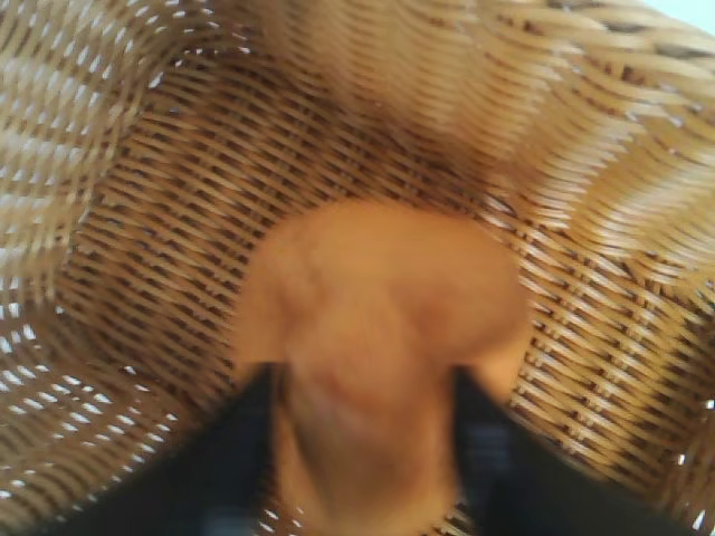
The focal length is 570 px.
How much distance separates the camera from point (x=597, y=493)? Looks like 8.5 centimetres.
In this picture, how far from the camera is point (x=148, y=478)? It's about 9.0 centimetres away.
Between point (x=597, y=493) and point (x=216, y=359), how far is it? Looks like 16.2 centimetres.
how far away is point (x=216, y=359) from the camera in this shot Around 22.0 centimetres.
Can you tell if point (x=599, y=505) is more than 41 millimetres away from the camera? Yes
